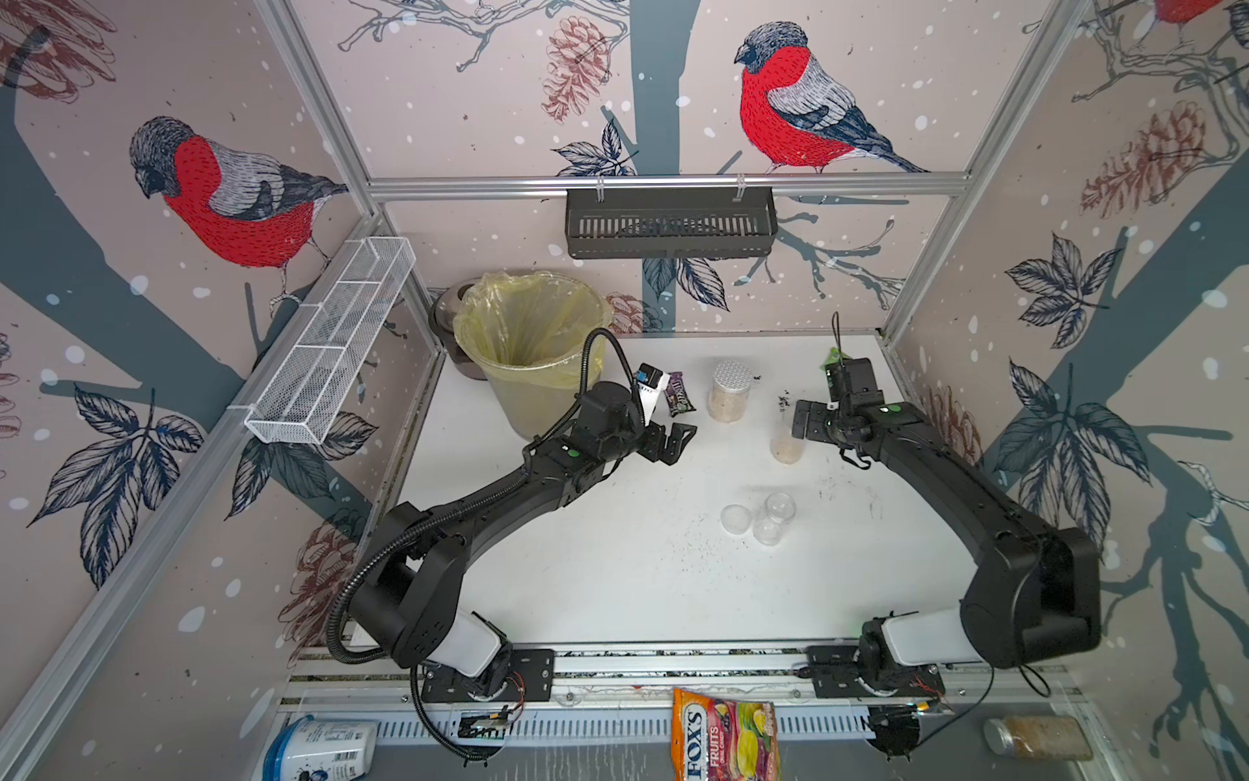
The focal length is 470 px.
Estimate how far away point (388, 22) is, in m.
0.762
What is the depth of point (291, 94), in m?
0.782
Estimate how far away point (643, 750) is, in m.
0.690
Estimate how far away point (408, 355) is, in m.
1.178
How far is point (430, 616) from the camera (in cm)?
43.2
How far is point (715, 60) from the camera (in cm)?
82.0
